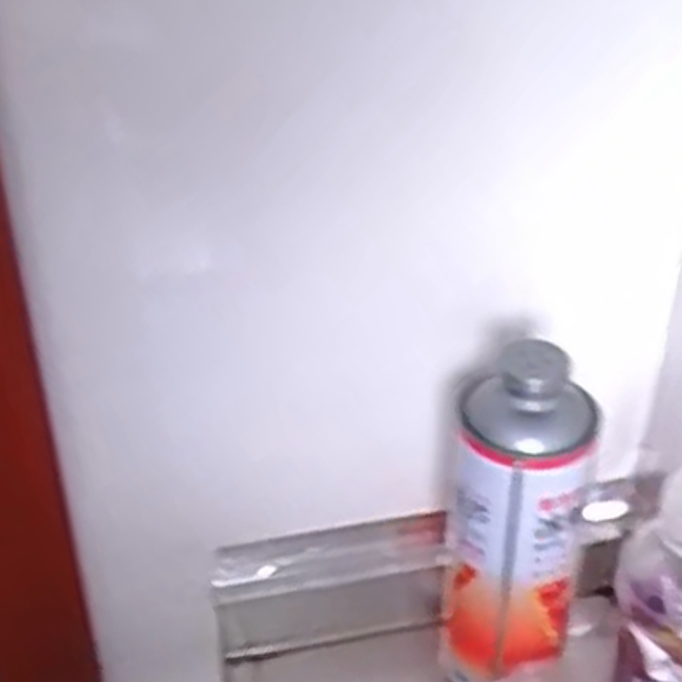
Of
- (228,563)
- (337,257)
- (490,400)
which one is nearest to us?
(490,400)

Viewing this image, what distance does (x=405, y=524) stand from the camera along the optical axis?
0.796m

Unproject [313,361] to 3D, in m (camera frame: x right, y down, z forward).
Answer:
(-0.021, 0.016, 0.882)

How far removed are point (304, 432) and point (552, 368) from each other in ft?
0.980

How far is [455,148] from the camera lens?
818 mm

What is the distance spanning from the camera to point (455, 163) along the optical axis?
32.36 inches

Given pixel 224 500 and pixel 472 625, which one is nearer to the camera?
pixel 472 625

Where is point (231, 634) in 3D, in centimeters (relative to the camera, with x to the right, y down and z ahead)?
(-7.4, 19.7, 77.7)

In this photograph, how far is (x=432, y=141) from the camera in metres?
0.815

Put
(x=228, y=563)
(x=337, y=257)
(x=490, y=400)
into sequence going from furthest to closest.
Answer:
1. (x=337, y=257)
2. (x=228, y=563)
3. (x=490, y=400)

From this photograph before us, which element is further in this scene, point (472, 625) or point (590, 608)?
point (590, 608)

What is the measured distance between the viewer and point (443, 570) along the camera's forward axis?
2.602 ft

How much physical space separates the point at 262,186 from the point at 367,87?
0.327 feet

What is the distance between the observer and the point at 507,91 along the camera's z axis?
30.90 inches

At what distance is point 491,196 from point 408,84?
0.106m

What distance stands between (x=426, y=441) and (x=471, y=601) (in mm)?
191

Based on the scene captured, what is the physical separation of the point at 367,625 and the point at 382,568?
1.83 inches

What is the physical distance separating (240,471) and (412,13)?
1.194ft

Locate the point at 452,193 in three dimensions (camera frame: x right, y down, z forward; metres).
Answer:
(0.079, -0.105, 0.833)

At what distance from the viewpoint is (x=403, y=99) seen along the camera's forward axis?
79.0cm

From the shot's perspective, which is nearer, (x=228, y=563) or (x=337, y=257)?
(x=228, y=563)

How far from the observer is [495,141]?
2.667ft

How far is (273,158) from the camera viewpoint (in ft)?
2.642
